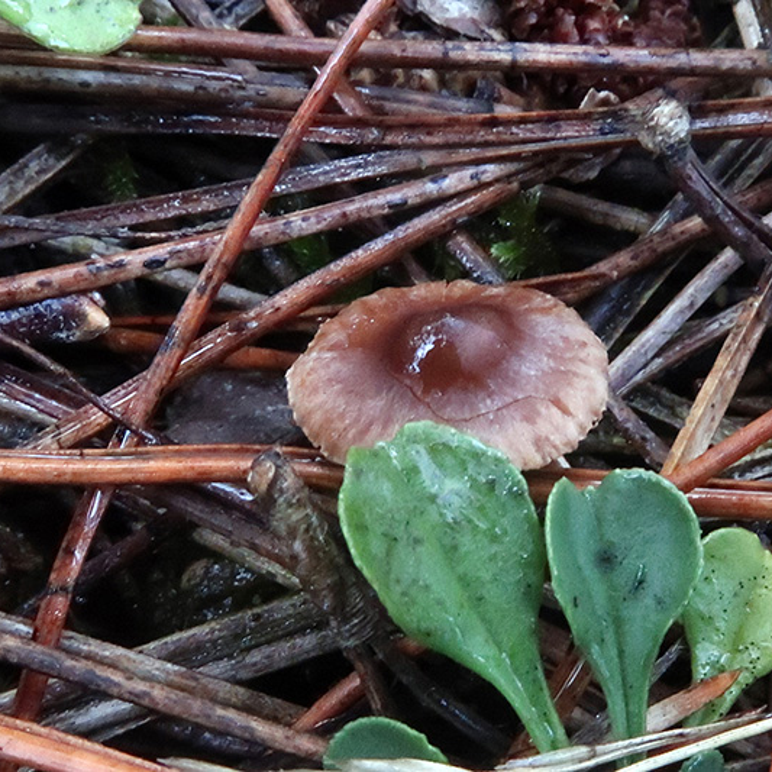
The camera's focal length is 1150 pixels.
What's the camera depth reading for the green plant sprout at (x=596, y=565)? 60 mm, roughly.
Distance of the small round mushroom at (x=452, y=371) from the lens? It's about 72 mm away.
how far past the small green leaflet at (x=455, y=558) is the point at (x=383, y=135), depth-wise The point at (x=383, y=135) is 25 mm farther back.
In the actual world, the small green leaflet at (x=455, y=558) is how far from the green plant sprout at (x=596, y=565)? Close to 7 mm.
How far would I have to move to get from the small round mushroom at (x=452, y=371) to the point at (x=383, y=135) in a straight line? My estimate is 23 mm.
